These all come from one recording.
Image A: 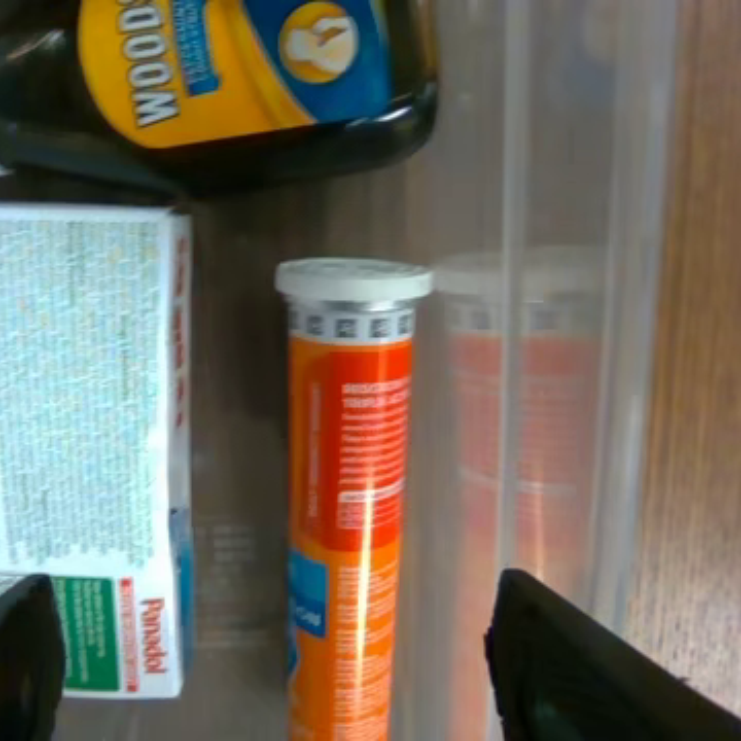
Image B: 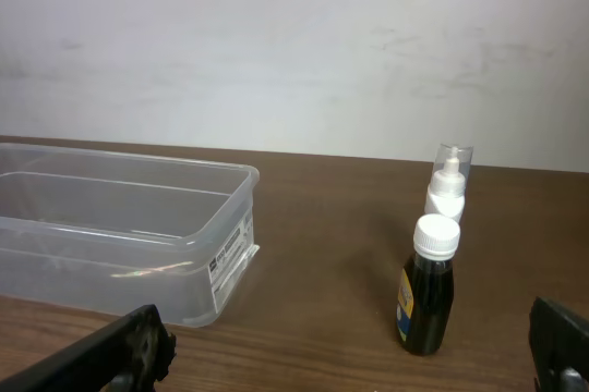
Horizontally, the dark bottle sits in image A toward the left.
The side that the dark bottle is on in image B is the right.
